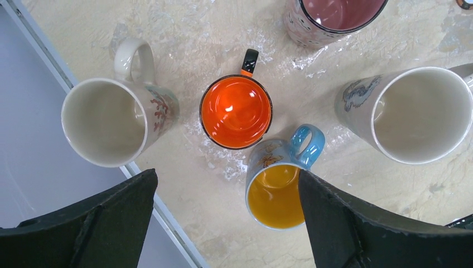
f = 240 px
Q1. To withdraw sideways from the blue mug at <276, 164>, should the gripper move to the left or to the right?
A1. left

Q2. With the white mug at <120, 111> as the goal, is the required motion of the pink cup to the left or to the right in the image?
A2. left

Q3. Which vertical direction in the frame gets the pink cup over to the blue mug at <276, 164>?
A3. down

Q4. For the pink cup to reach the white mug at <120, 111>, which depth direction relative to the camera is needed: farther or closer?
A4. farther

Q5. Which is it in the photo: is the orange mug at <235, 111> up or down from the pink cup?
A5. down

